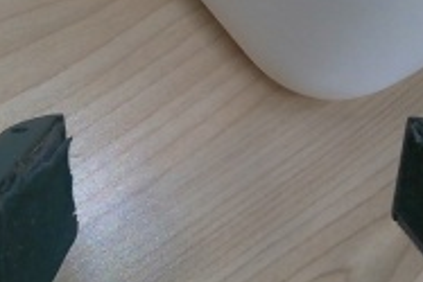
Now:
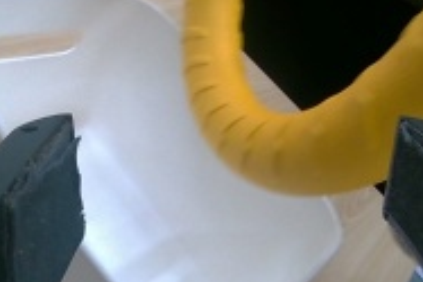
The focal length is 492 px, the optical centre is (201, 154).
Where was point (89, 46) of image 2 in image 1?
out of view
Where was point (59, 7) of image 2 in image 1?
out of view
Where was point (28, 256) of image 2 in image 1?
on the gripper
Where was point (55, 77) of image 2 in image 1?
out of view
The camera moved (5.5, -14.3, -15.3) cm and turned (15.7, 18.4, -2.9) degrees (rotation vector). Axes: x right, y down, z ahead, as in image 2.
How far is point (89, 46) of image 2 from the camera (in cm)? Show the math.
Same point in image 1: out of view, so can't triangulate
Depth by eye ≈ 40.2 cm
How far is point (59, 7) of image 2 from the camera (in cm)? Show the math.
Same point in image 1: out of view, so can't triangulate
Depth by eye ≈ 35.0 cm
